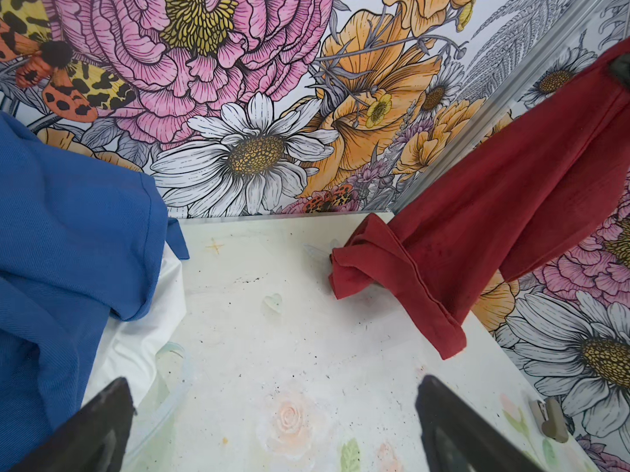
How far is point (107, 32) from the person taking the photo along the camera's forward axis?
0.271 metres

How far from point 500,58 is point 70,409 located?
0.864 metres

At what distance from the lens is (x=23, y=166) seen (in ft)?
0.774

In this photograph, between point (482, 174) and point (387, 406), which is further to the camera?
point (387, 406)

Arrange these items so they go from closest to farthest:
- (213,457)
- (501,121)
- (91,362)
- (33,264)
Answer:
(33,264) → (91,362) → (213,457) → (501,121)

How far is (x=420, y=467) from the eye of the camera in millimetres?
437

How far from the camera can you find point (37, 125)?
0.292 metres

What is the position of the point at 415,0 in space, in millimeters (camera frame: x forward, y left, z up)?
(445, -144, 325)

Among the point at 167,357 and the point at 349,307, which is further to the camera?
the point at 349,307

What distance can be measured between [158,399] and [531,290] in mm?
803

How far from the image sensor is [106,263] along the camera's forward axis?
275 mm

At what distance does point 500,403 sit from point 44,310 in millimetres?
730

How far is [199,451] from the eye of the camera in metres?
0.306

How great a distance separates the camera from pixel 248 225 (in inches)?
22.08

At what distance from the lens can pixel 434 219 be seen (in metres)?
0.426

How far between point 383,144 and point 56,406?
2.171 ft

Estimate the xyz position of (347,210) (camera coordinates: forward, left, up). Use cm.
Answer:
(82.0, -8.3, 6.6)

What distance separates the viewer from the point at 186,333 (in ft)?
1.227

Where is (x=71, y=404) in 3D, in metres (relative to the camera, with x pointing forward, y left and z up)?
(0.200, 0.185, -0.120)

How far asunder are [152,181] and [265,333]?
0.866 feet

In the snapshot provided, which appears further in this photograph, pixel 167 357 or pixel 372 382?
pixel 372 382

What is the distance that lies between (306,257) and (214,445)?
33.8cm

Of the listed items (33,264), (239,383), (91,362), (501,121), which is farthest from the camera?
(501,121)
